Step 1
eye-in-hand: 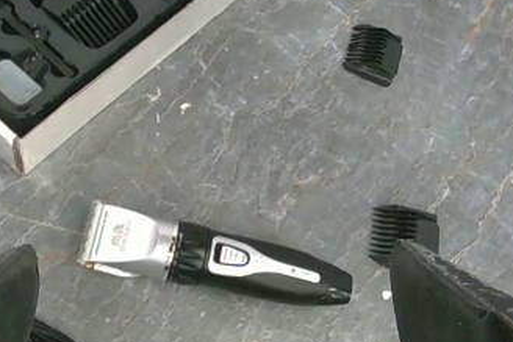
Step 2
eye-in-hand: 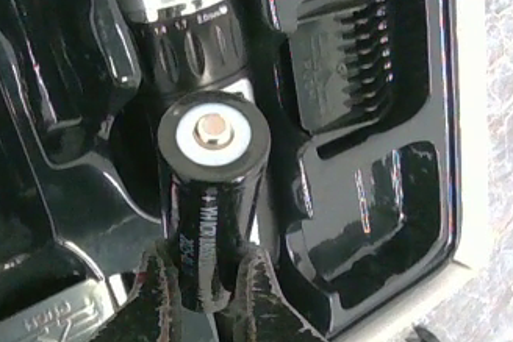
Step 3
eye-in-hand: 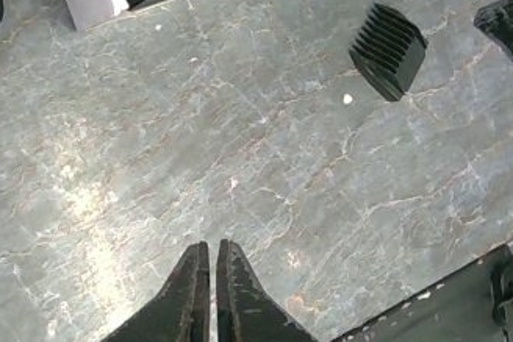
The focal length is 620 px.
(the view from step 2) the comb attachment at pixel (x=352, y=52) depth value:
19.8 cm.
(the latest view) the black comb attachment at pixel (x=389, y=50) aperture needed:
4.9 cm.
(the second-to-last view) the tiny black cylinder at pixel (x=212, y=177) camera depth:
10.4 cm.
